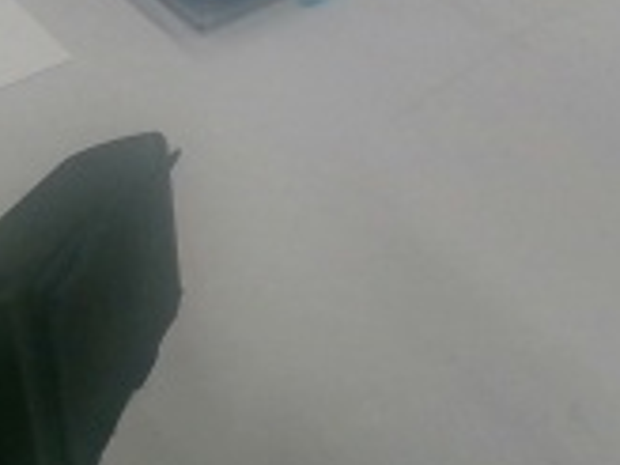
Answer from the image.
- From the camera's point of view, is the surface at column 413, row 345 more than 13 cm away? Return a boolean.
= True
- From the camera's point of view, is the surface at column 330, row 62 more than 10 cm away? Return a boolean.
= True
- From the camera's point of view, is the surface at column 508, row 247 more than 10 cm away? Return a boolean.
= True
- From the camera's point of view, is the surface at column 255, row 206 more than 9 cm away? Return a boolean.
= True
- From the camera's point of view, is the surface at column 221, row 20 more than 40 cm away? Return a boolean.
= False
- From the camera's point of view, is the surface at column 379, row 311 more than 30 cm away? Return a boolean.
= False
